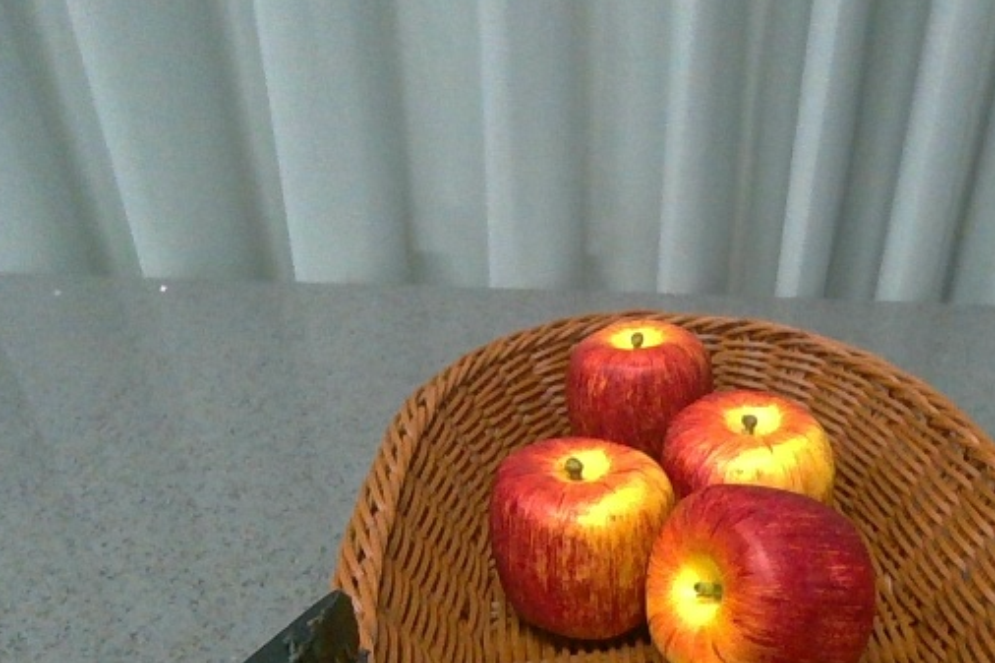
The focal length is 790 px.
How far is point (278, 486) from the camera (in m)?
0.394
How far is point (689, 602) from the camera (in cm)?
24.2
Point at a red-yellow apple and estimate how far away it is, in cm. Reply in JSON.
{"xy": [761, 589], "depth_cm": 22.1}
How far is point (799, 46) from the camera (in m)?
0.574
